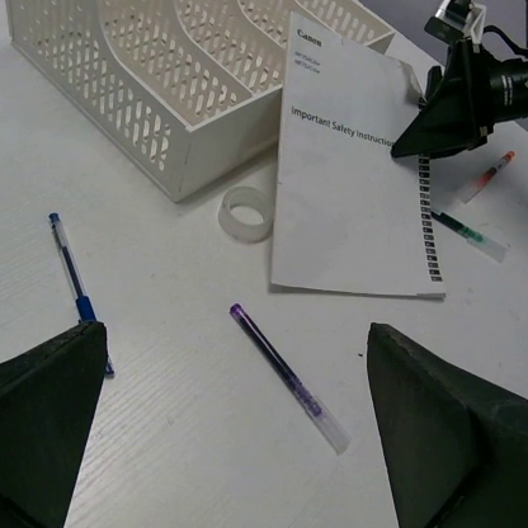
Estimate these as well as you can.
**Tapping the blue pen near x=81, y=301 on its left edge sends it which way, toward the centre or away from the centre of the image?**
toward the centre

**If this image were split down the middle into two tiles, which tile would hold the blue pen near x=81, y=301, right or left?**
left

